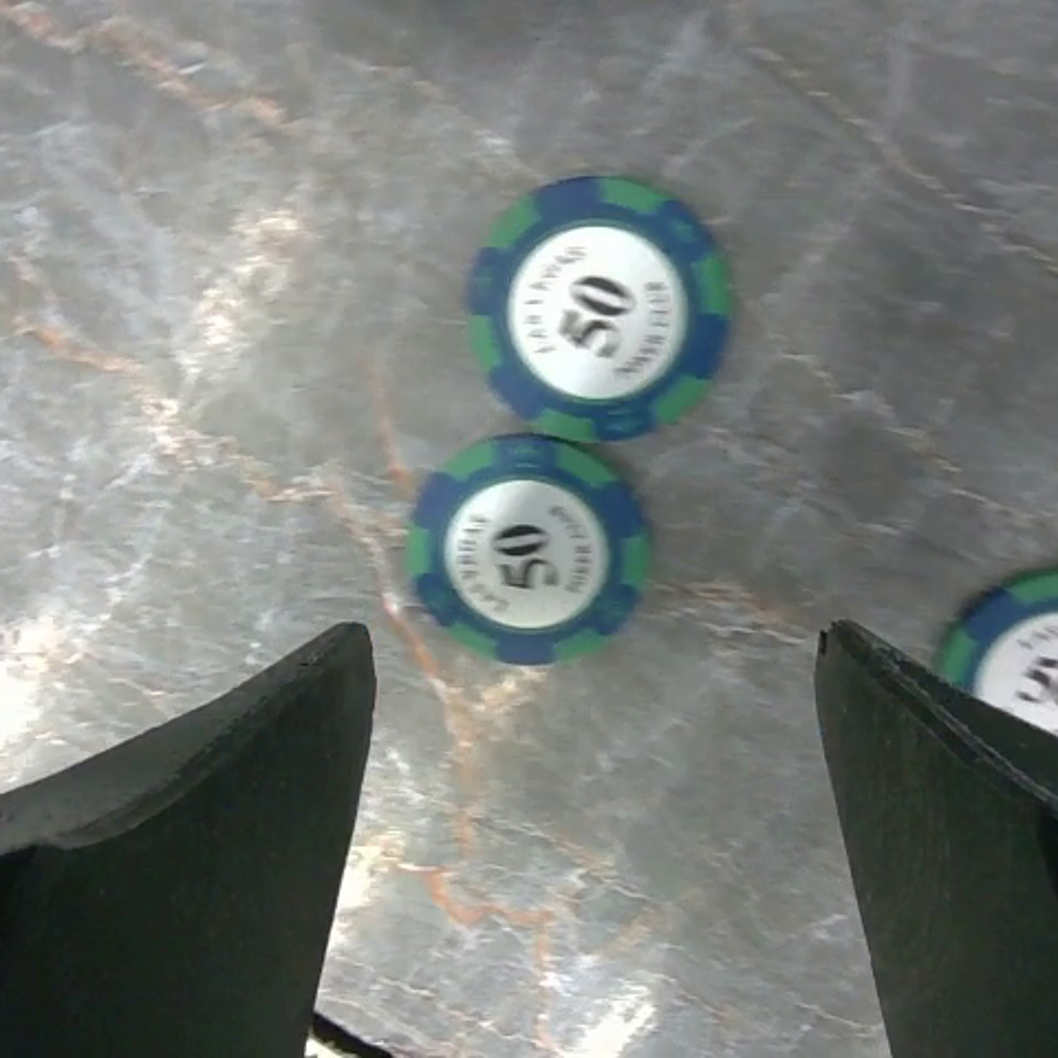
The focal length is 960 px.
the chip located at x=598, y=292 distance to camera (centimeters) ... 14.4
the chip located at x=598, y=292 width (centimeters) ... 4.0
